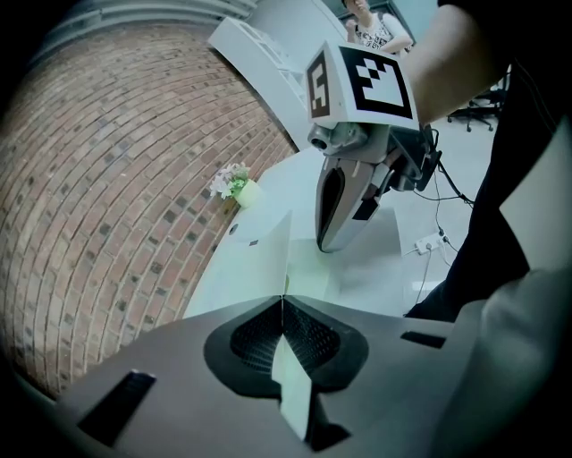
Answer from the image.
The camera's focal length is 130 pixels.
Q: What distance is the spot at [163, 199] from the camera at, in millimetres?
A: About 420 mm from the camera.
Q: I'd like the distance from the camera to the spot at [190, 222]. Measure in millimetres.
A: Its depth is about 503 mm.
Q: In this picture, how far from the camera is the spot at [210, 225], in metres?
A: The camera is 0.569 m from the spot at [210, 225].
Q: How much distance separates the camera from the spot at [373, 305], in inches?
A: Somewhere near 5.6 in.
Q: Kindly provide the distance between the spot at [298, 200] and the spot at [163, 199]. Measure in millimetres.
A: Close to 521 mm.
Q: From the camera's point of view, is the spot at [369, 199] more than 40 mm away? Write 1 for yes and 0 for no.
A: 1
